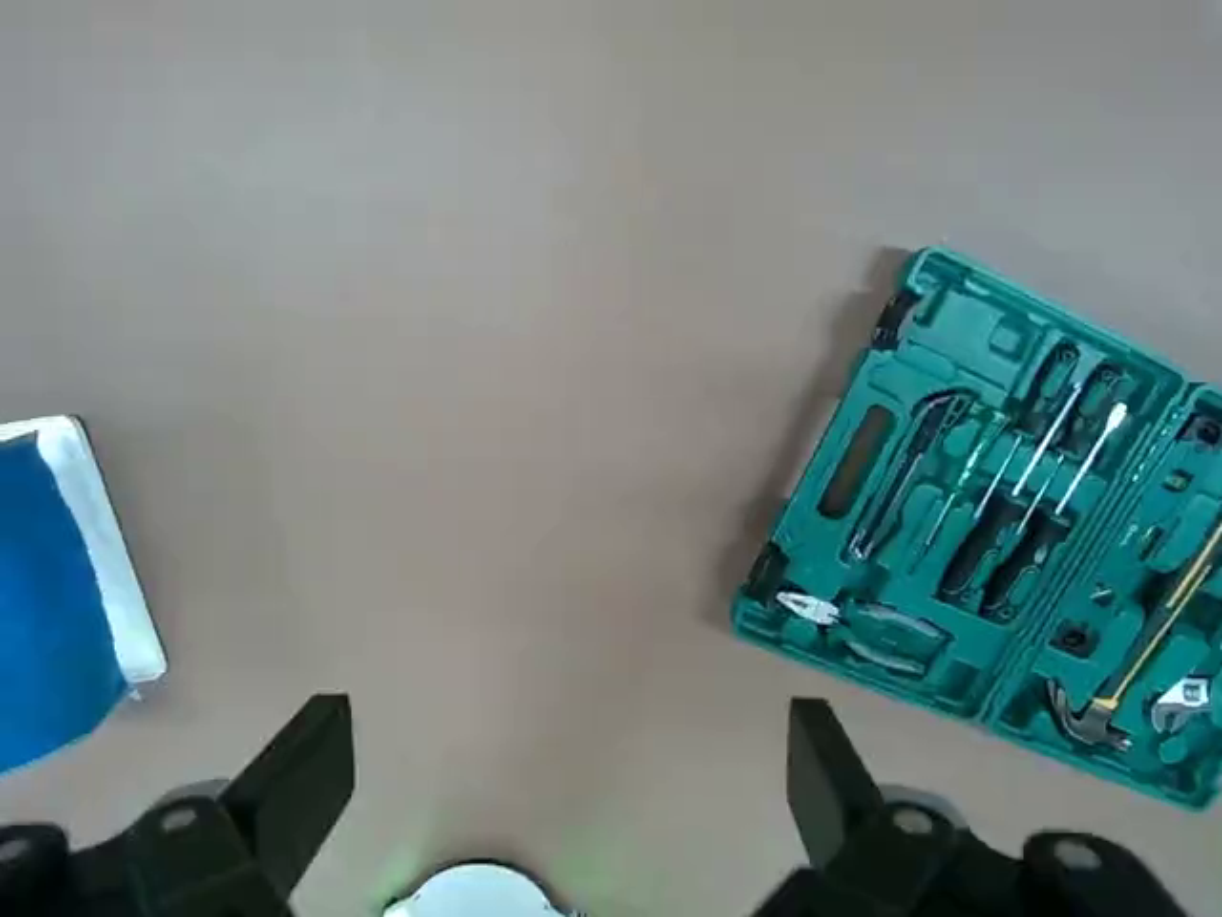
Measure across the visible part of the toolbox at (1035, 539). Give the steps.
Actual size ≈ 35.9 cm
Endpoints: (966, 720), (1114, 335)
Size in the image = sqrt((1114 - 966)^2 + (720 - 335)^2) = 412 px
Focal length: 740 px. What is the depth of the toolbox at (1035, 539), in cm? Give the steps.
Depth = focal length * actual size / size in the image = 740 * 35.9 / 412 = 64.5 cm
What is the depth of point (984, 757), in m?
0.723
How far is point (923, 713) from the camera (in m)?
0.709
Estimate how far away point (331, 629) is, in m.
0.659
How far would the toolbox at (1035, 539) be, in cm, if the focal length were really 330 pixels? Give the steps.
Depth = focal length * actual size / size in the image = 330 * 35.9 / 412 = 28.8 cm
